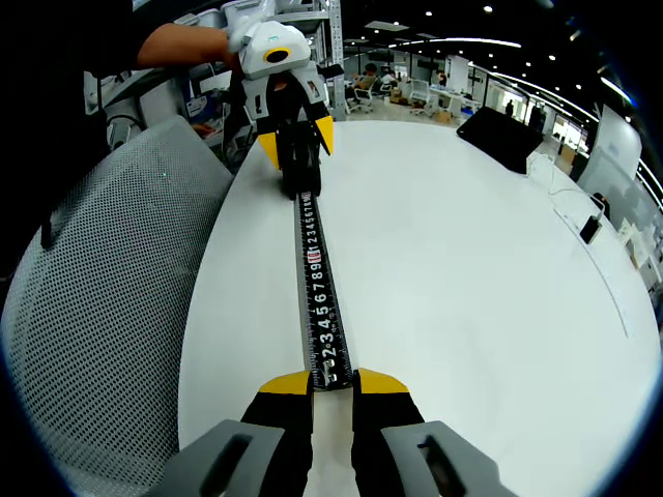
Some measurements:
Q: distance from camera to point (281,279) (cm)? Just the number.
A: 18.0
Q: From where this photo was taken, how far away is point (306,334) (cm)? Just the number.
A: 14.7
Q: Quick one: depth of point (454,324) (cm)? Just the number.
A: 14.5
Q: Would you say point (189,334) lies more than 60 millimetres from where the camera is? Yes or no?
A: yes
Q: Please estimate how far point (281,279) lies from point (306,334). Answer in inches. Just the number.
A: 2.2
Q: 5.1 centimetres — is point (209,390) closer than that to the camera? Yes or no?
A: no
